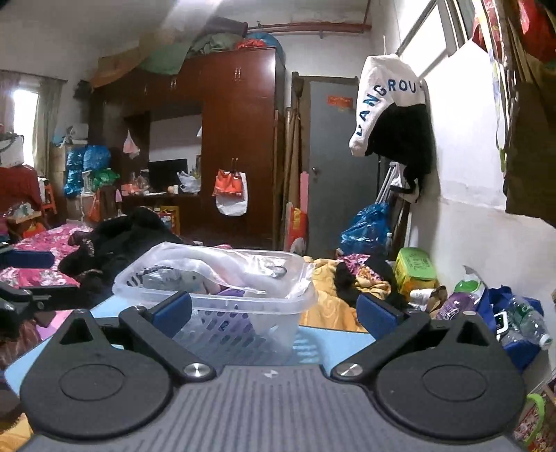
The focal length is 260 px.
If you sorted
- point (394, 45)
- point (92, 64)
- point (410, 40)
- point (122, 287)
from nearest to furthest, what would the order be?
point (122, 287)
point (410, 40)
point (394, 45)
point (92, 64)

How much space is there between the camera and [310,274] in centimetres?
34.2

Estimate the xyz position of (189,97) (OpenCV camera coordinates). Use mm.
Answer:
(-917, -1442, 2401)

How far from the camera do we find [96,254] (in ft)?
3.685

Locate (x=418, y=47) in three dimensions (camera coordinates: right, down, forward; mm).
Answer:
(871, -1126, 1100)

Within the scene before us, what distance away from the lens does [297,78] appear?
2636 mm

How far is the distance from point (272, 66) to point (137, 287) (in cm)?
253.1

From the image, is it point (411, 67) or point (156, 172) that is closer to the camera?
point (411, 67)

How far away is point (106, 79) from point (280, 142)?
261.6cm

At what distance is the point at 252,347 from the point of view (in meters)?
0.336

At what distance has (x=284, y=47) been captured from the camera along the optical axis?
2.583 m

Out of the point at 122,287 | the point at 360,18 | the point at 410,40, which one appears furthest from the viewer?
the point at 360,18

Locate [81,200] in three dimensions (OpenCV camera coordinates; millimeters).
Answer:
(-2304, -382, 2446)

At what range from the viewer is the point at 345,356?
370 mm

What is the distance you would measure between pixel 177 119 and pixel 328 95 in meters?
1.927

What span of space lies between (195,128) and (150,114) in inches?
24.18

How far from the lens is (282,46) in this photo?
259.0cm

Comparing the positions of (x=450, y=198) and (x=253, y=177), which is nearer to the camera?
(x=450, y=198)

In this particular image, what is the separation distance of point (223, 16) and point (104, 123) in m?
2.080

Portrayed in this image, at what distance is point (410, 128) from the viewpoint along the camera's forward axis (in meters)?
1.132

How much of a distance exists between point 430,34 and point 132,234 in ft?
6.595

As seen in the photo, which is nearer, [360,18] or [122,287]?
[122,287]

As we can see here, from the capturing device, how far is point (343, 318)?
2.579 feet
